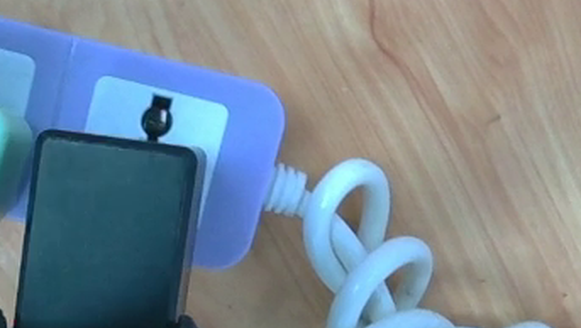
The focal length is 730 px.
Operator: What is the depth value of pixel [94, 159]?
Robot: about 12.8 centimeters
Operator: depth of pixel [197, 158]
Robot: about 13.4 centimeters
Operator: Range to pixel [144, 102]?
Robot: about 17.7 centimeters
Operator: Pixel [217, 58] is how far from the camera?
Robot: about 21.4 centimeters
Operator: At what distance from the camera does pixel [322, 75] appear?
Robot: about 22.1 centimeters
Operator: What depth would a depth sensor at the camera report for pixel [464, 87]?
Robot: about 22.9 centimeters
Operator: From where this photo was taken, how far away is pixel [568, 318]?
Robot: about 24.6 centimeters
